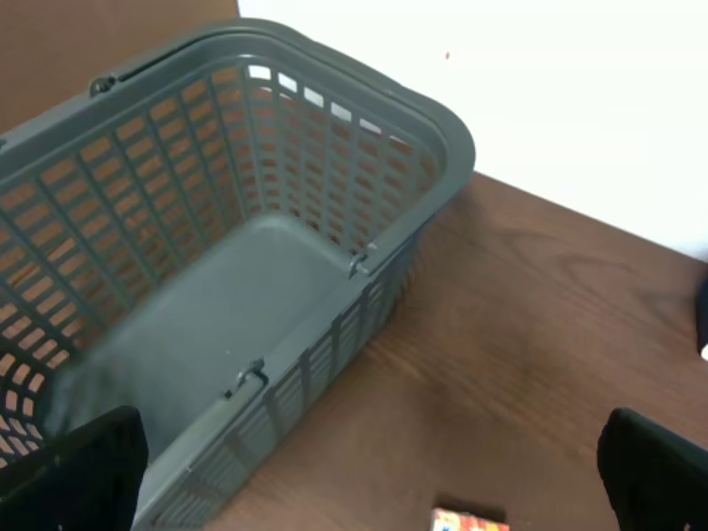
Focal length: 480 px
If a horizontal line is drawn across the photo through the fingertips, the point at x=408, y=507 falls below it.
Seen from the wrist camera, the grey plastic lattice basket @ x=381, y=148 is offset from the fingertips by 1.1 centimetres right.
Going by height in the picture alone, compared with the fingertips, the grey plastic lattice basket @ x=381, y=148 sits higher.
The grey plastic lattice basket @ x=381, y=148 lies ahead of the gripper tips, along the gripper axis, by 38.0 centimetres.
